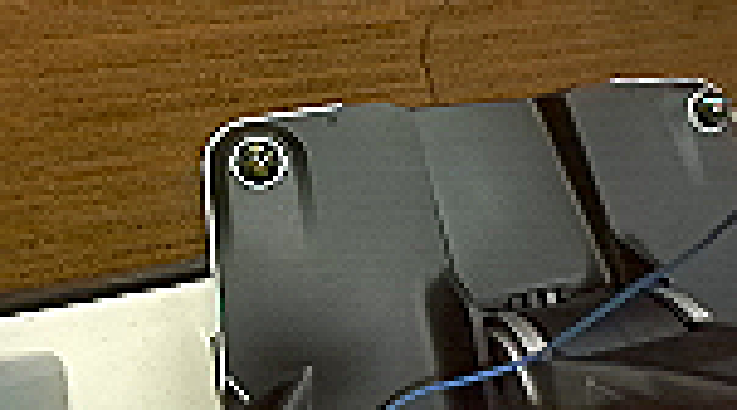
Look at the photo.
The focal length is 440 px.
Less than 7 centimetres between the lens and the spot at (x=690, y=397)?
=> no
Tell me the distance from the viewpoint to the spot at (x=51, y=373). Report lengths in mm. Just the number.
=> 589
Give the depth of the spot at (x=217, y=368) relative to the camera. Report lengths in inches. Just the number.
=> 15.7
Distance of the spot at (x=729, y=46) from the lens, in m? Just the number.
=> 0.945
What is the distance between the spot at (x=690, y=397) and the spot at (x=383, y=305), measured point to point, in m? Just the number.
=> 0.285
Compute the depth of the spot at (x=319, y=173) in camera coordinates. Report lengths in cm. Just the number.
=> 46.2
